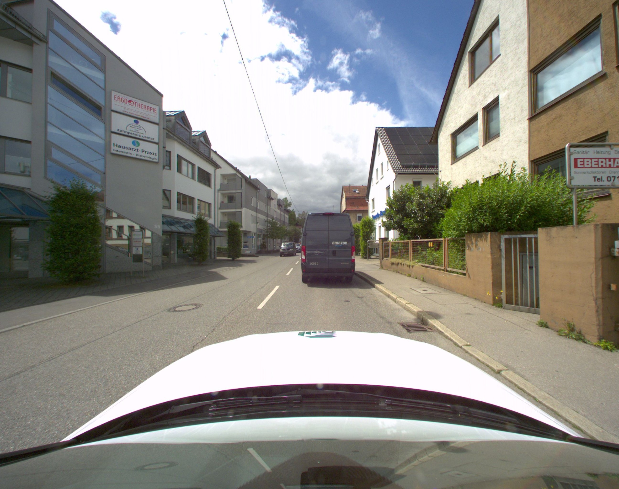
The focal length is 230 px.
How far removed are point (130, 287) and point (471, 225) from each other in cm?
1139

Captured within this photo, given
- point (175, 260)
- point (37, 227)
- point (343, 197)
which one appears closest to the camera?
point (37, 227)

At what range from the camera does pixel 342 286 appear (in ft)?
27.7

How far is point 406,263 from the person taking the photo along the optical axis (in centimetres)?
956

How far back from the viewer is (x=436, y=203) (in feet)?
31.9

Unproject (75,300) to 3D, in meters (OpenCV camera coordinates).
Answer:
(-6.76, 1.59, 6.56)

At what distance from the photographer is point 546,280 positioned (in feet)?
12.7

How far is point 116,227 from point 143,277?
3.43 metres

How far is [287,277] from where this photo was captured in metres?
10.8

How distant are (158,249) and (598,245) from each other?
16.0m

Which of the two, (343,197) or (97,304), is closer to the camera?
(97,304)

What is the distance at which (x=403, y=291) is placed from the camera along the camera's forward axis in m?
6.83

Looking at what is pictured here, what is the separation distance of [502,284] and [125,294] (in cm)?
1052

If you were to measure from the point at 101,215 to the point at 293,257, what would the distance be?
66.4 feet

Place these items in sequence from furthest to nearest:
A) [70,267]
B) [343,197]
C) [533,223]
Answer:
[343,197], [70,267], [533,223]

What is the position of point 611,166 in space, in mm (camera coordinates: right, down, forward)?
(4886, -1240, 3805)

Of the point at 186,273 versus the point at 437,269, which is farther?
the point at 186,273

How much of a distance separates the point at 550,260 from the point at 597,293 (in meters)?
0.72

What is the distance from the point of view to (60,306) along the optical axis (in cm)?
586

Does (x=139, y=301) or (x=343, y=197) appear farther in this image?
(x=343, y=197)

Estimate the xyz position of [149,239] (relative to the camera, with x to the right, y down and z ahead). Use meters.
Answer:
(-8.94, -0.22, 12.60)

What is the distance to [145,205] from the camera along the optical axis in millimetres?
12629

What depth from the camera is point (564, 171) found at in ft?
12.1
